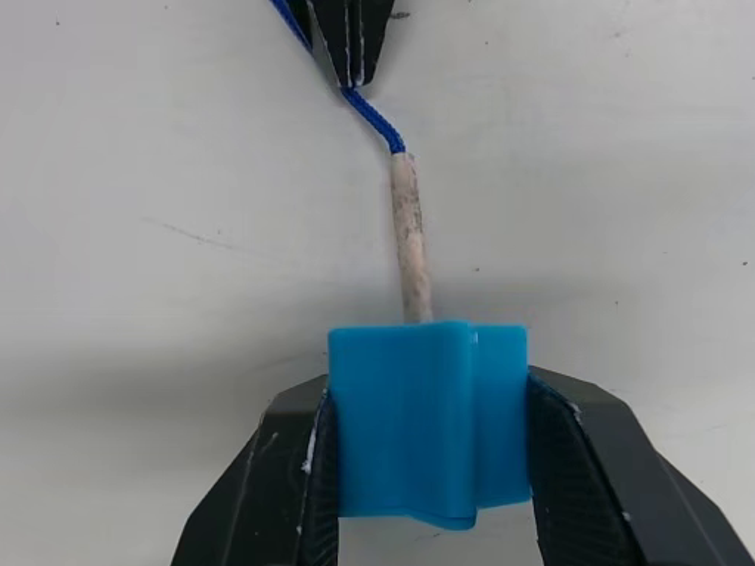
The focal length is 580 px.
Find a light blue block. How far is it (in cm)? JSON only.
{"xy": [425, 420], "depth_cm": 8.5}
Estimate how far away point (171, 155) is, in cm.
11.3
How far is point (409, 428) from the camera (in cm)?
8.6
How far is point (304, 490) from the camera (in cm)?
6.6
